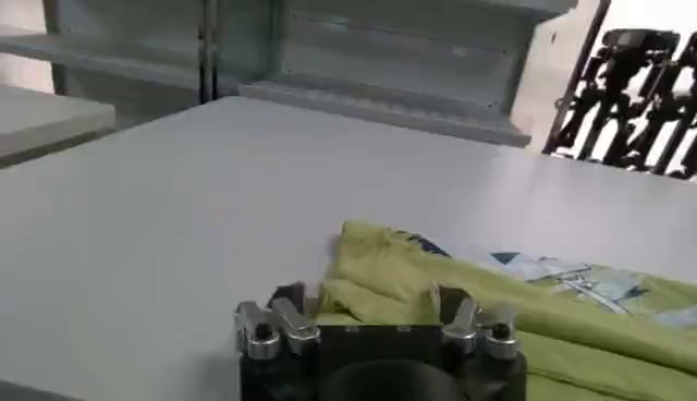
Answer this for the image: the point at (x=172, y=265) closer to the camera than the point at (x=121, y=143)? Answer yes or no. Yes.
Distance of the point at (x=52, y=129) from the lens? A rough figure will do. 41 centimetres.
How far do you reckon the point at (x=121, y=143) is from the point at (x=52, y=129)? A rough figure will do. 9 centimetres.
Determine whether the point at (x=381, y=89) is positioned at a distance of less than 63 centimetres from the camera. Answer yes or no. No.
